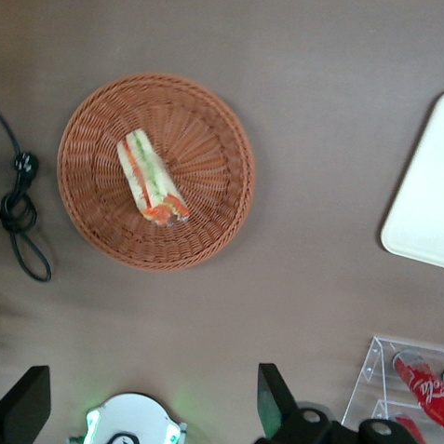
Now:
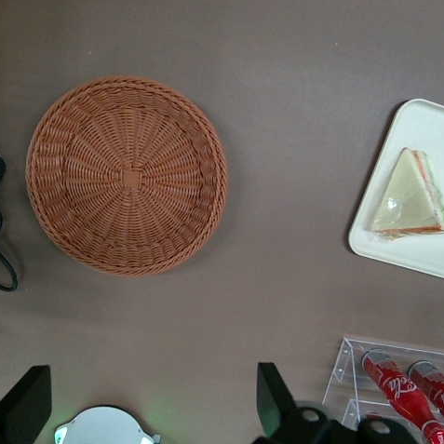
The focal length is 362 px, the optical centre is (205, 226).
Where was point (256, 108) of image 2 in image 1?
[285, 101]
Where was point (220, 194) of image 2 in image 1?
[246, 190]
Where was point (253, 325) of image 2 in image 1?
[280, 321]
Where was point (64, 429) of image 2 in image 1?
[96, 413]
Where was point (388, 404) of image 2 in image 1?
[419, 407]
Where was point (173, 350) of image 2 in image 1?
[199, 343]
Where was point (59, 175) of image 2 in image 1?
[88, 171]
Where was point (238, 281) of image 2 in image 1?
[265, 277]
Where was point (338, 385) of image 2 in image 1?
[367, 384]
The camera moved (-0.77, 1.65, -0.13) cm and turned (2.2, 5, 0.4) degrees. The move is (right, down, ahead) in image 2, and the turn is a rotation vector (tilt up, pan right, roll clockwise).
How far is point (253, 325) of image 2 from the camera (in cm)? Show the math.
Same point in image 1: (280, 321)
Lens distortion: small
Corrected for the turn = (280, 321) rotated by (-2.2, -5, -0.4) degrees = (249, 334)
Parallax in y = 334 - 325 = 9 px, too small to triangulate
Depth: about 65.0 cm
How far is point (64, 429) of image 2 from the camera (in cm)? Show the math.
Same point in image 1: (96, 413)
Lens distortion: small
Corrected for the turn = (96, 413) rotated by (-2.2, -5, -0.4) degrees = (59, 438)
Parallax in y = 438 - 429 = 9 px, too small to triangulate
Depth: about 67.5 cm
